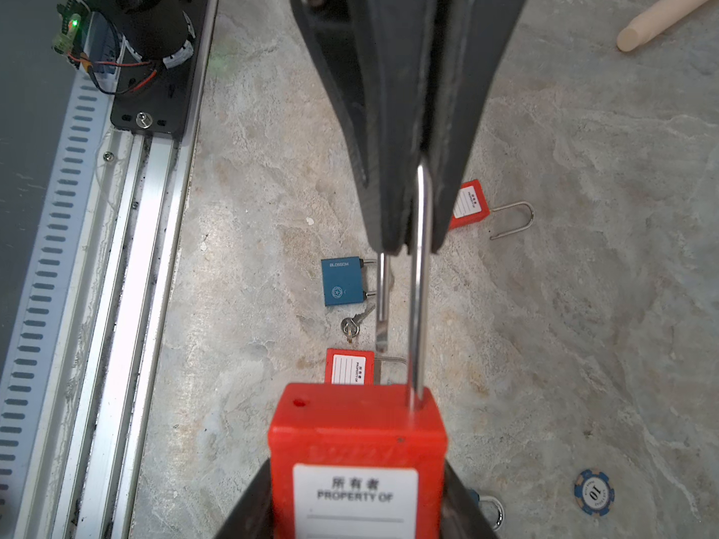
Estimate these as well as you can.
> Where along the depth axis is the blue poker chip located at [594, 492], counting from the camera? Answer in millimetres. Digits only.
336
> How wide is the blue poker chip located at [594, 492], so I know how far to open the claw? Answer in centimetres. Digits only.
4.3
